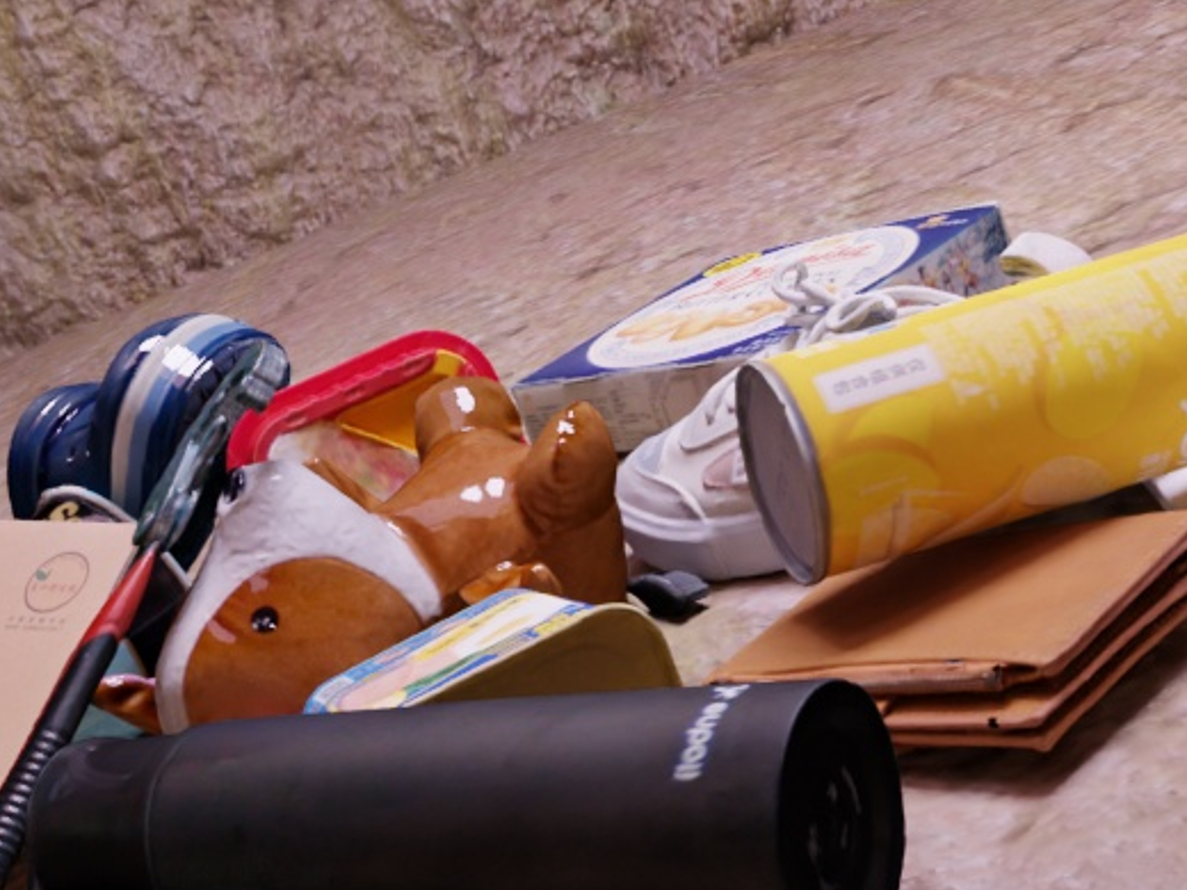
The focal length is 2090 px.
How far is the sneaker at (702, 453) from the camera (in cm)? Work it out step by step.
Edge pixels: (1034, 233), (695, 576)
True span across the line of sight ≈ 17.3 cm
Apparent span = √((1034 - 695)² + (576 - 233)²) = 482 px
Distance from the camera = focal length · true span / apparent span = 2090 · 17.3 / 482 = 75.0 cm
